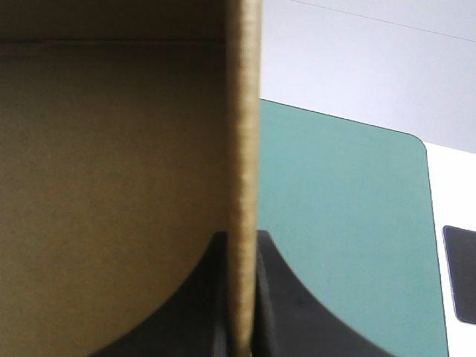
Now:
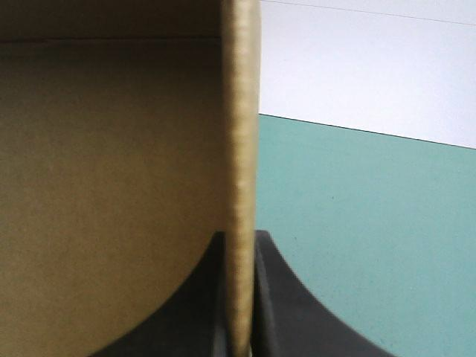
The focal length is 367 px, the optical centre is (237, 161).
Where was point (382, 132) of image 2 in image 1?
[299, 105]
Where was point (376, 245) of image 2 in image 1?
[282, 196]
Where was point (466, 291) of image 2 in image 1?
[348, 233]
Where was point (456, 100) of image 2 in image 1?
[362, 82]
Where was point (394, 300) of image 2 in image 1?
[290, 238]
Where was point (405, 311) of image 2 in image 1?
[298, 246]
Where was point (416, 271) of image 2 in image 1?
[310, 216]
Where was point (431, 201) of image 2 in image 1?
[331, 163]
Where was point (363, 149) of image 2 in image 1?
[281, 119]
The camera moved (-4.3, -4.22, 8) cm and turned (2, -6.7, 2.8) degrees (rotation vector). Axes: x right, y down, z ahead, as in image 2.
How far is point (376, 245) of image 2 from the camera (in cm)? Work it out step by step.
In image 1: (282, 196)
Lens distortion: small
Without the rotation = (282, 196) rotated by (-2, 6.7, -2.8) degrees = (329, 207)
Shift in x = 329 - 376 = -47 px
Pixels from centre = 329 - 237 = 92 px
Depth = (focal length · move right - pixels from centre · move ahead) / shift = (367 · (-4.3) - 92 · 8) / (-47) = (-1578.1 - 736) / (-47) = -2314.1 / (-47) = 49.2 cm
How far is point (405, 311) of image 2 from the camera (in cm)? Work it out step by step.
In image 1: (298, 246)
Lens distortion: small
Without the rotation = (298, 246) rotated by (-2, 6.7, -2.8) degrees = (349, 258)
Shift in x = 349 - 405 = -56 px
Pixels from centre = 349 - 237 = 112 px
Depth = (focal length · move right - pixels from centre · move ahead) / shift = (367 · (-4.3) - 112 · 8) / (-56) = (-1578.1 - 896) / (-56) = -2474.1 / (-56) = 44.2 cm
